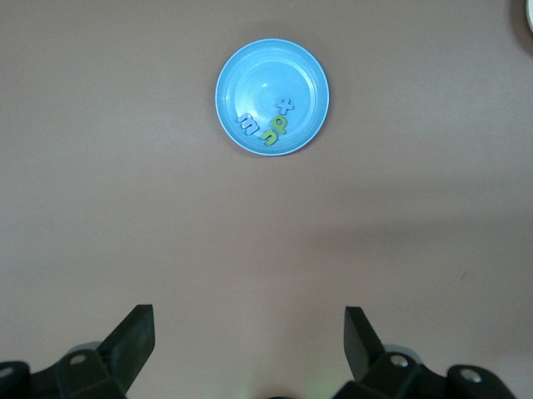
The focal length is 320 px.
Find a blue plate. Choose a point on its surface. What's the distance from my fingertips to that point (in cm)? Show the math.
Where the fingertips would meet: pixel (248, 324), depth ≈ 16.4 cm
Blue plate: pixel (266, 75), depth ≈ 57.9 cm
Forward = object depth - fingertip depth = 57.9 - 16.4 = 41.5 cm
Right of the fingertips ≈ 0.6 cm
Down from the fingertips ≈ -29.3 cm
Total distance = sqrt(forward^2 + right^2 + down^2) = sqrt(41.5^2 + 0.6^2 + (-29.3)^2) = 50.8 cm
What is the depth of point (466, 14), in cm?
55.6
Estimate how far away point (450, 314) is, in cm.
64.0
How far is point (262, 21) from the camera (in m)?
0.569
